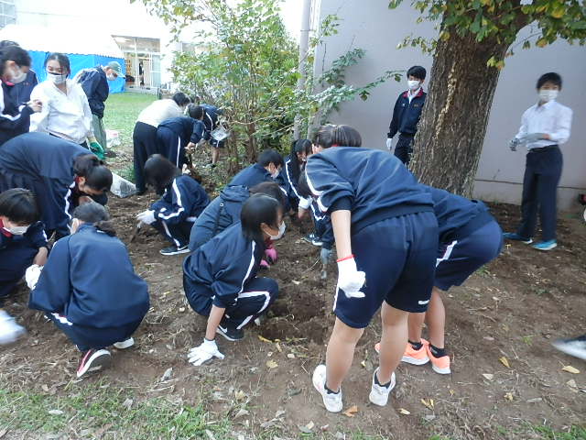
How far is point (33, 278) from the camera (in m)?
2.175
